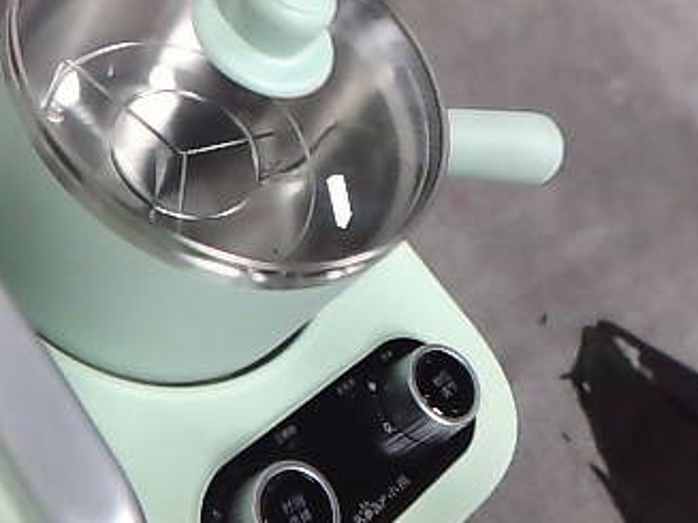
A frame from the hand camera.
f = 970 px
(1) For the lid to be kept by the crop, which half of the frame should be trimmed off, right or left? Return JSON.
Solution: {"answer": "right"}
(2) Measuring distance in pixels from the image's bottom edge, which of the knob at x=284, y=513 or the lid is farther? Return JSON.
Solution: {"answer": "the lid"}
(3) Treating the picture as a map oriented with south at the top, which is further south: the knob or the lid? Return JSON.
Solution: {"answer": "the lid"}
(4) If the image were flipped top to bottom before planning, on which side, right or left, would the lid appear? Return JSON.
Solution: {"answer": "left"}
